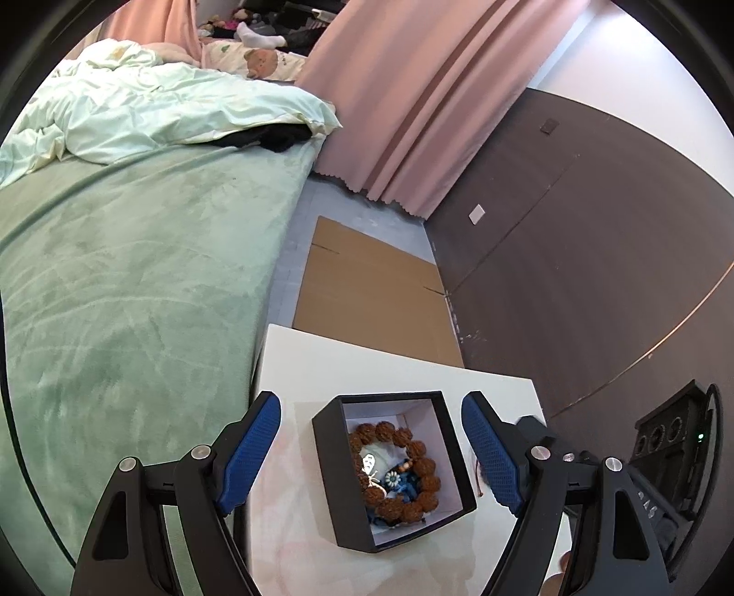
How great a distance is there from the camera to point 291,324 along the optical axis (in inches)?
32.64

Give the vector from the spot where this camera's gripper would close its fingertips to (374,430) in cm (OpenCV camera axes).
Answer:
(0.5, 6.3, 10.3)

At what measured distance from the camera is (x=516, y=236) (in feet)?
3.281

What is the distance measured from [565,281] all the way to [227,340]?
0.936m

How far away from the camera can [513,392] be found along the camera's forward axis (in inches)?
15.56

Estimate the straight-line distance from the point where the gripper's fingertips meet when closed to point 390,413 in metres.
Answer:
0.145

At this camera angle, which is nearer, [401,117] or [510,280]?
[510,280]

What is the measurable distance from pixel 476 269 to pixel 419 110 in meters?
0.862

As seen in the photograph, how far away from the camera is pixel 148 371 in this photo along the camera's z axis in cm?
17.7

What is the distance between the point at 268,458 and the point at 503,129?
174.3 cm

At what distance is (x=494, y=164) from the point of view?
1214mm

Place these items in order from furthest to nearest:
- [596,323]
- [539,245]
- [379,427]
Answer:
1. [539,245]
2. [596,323]
3. [379,427]

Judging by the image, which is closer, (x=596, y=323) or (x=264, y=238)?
(x=264, y=238)

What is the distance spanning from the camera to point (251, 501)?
0.535 ft

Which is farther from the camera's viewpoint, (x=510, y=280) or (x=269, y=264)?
(x=510, y=280)

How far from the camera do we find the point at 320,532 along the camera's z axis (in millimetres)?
171

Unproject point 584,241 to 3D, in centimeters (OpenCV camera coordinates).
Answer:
(70.1, -25.2, 70.0)

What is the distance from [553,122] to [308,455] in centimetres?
150.0

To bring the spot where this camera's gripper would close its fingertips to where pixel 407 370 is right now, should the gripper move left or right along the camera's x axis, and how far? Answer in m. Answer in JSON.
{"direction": "right", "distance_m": 0.044}

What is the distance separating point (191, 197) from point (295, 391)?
1.023 ft

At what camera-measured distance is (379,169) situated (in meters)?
1.400

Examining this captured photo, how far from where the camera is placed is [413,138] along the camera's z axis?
1.233 m

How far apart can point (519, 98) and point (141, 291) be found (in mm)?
1854

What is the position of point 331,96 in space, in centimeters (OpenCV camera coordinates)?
(-19.1, -113.6, 110.2)

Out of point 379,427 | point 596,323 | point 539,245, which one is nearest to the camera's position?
point 379,427

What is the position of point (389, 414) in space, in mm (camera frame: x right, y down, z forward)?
(20, 92, 261)

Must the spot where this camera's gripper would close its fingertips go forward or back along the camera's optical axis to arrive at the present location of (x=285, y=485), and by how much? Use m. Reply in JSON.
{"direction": "forward", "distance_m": 0.054}
